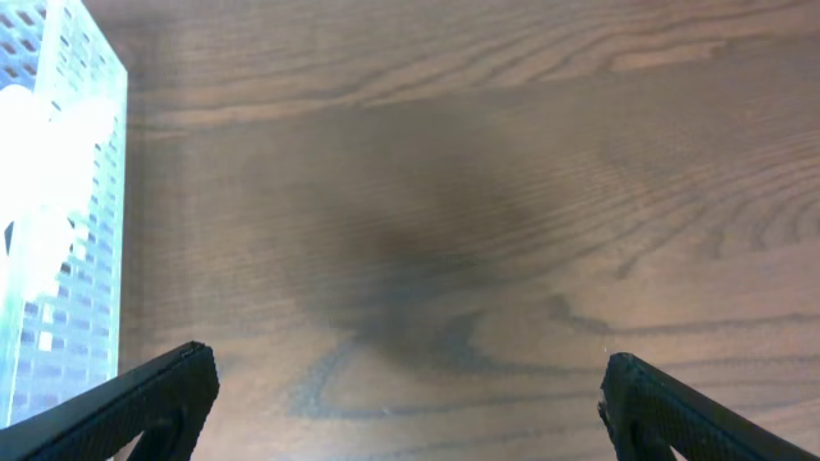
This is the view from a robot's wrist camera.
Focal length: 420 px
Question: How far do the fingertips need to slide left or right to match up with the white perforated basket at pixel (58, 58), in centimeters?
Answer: 21.2 to the left

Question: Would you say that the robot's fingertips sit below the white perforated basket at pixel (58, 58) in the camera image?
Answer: yes

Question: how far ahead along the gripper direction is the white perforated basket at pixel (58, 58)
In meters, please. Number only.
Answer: 0.196

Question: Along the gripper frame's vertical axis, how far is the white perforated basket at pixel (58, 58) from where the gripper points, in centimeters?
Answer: 6.2 up

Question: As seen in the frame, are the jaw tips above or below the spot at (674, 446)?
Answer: above

